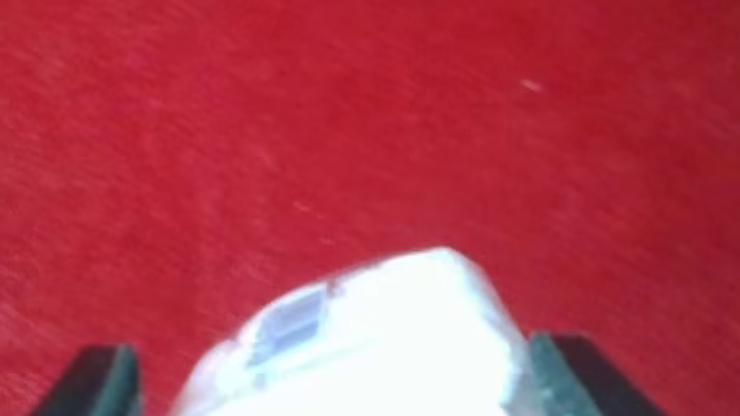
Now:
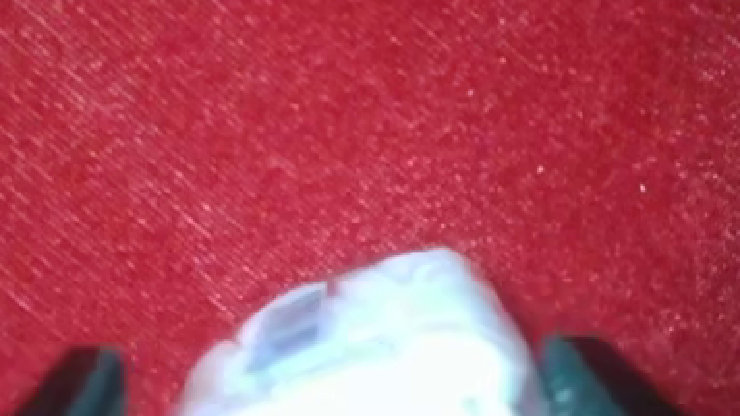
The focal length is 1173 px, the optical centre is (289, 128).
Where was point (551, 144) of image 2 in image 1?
out of view
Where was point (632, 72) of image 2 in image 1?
out of view
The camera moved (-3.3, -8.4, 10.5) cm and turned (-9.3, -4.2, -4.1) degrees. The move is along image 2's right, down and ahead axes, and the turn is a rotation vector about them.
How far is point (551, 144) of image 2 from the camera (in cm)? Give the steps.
Match in image 1: out of view, so can't triangulate
Depth ≈ 16.1 cm
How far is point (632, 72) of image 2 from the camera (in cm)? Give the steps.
Match in image 1: out of view, so can't triangulate
Depth ≈ 16.0 cm
